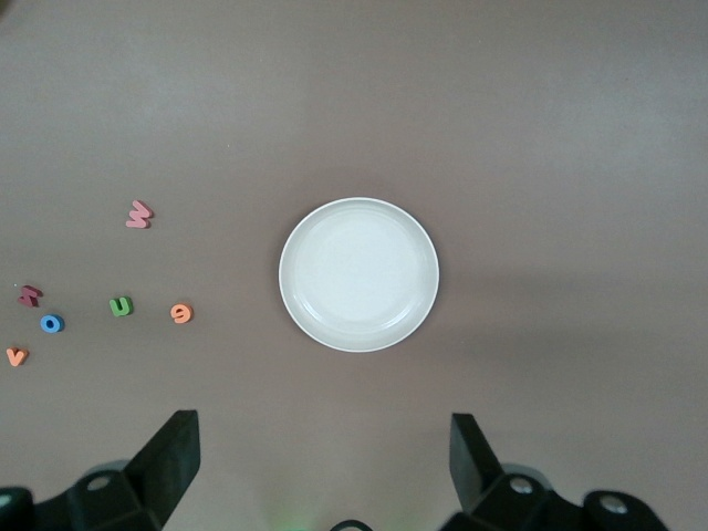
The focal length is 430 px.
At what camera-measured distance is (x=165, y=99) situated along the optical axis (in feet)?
1.672

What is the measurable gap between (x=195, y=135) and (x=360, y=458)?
0.492m

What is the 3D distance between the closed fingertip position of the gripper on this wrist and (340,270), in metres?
0.391

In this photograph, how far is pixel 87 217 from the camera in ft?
1.776

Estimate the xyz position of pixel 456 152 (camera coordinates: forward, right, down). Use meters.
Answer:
(0.522, 0.121, -0.141)

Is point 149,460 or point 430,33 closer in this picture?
point 149,460

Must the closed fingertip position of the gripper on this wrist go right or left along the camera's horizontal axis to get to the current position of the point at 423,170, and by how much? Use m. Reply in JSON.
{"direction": "right", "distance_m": 0.092}

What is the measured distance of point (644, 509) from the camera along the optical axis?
0.311 ft

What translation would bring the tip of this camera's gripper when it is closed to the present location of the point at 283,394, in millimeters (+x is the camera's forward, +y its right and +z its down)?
(432, -91, 118)

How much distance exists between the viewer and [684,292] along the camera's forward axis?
1.833 feet

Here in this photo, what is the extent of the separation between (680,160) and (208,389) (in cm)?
68.2

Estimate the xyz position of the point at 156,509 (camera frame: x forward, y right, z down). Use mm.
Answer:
(118, -56, 68)

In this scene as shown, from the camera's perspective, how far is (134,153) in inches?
20.61

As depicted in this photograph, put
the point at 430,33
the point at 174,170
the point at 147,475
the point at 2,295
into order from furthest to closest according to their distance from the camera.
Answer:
the point at 2,295 → the point at 174,170 → the point at 430,33 → the point at 147,475

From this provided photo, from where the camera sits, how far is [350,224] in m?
0.537

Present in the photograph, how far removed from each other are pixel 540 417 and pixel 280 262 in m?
0.421

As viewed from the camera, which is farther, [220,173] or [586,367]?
[586,367]

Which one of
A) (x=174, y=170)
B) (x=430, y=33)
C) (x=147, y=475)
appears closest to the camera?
(x=147, y=475)

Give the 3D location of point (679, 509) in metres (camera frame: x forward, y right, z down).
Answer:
(0.630, 0.478, 0.359)

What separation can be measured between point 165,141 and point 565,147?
0.490 metres

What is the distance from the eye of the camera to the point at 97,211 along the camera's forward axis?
0.540m

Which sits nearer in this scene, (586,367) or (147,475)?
(147,475)

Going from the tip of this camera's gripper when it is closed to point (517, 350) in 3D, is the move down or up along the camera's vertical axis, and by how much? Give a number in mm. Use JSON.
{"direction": "down", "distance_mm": 52}

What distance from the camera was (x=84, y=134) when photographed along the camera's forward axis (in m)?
0.519

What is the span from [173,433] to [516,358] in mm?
531

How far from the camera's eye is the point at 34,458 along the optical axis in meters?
0.621

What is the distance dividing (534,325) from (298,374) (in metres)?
0.326
